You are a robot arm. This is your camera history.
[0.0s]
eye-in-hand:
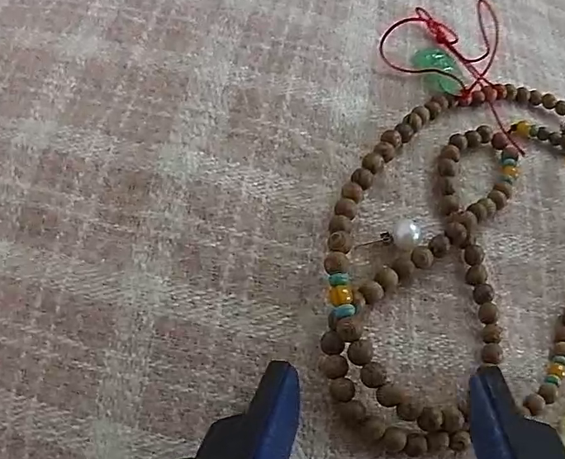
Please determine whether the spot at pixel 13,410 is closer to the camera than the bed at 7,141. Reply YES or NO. YES.
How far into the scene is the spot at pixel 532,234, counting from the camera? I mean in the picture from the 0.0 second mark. 15.7 cm.
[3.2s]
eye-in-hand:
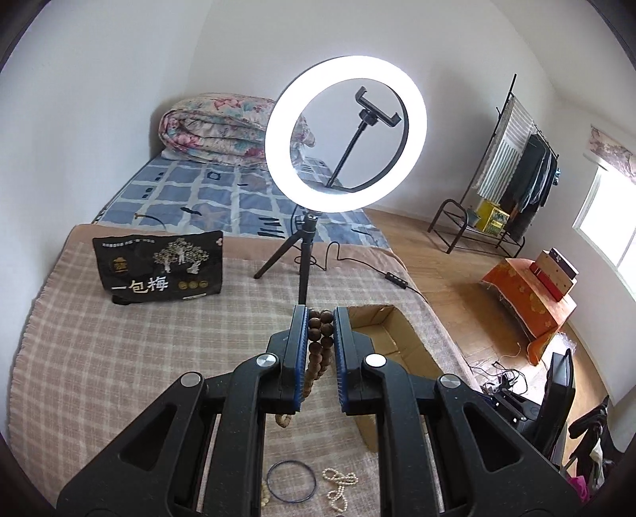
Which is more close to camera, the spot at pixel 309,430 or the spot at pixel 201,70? The spot at pixel 309,430.
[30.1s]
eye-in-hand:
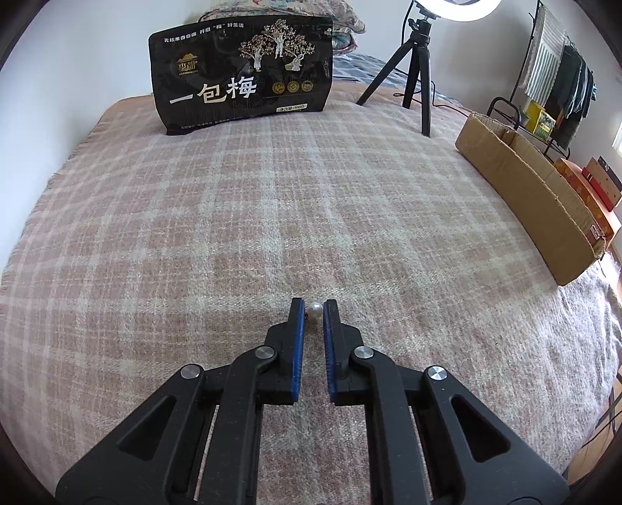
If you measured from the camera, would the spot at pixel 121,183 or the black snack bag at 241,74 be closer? The spot at pixel 121,183.
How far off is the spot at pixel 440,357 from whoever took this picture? 11.6 cm.
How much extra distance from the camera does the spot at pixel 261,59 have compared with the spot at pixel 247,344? 11.2 cm.
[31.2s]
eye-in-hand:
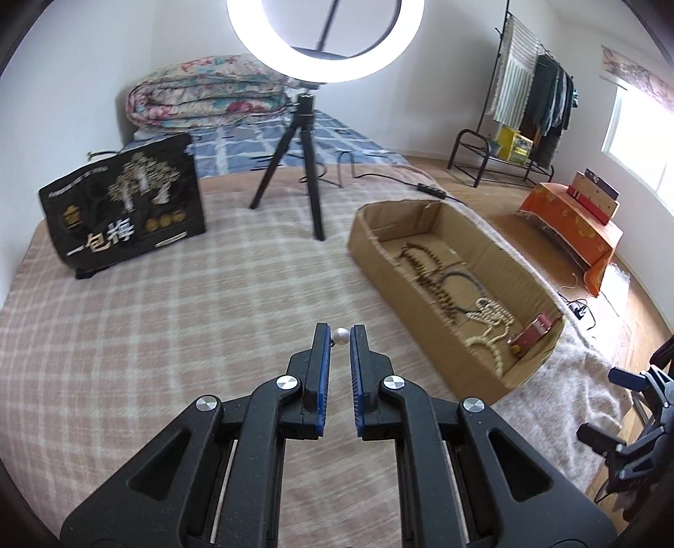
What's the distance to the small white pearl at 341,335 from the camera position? 13.8 cm.
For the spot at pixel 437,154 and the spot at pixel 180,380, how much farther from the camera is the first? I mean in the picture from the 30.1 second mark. 21.3 cm.
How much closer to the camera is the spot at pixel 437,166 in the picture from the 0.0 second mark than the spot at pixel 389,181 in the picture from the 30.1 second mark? 5.2 cm.
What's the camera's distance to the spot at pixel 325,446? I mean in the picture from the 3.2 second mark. 27.2 cm.
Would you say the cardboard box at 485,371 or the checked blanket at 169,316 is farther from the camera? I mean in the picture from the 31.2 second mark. The checked blanket.
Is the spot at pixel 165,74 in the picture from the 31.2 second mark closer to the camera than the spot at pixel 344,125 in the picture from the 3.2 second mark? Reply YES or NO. YES.
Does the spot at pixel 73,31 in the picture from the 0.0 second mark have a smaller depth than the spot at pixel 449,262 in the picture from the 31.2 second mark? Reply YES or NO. YES.
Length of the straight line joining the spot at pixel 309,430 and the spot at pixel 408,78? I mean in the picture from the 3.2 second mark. 51.6 cm.
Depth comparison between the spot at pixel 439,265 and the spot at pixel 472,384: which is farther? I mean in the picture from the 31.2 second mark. The spot at pixel 439,265.
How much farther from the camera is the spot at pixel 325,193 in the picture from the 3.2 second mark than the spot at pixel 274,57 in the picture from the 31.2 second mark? 16.3 cm.
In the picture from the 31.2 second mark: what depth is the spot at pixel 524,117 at 159.5 cm.
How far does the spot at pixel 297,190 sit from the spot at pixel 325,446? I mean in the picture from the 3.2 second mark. 38.3 cm.
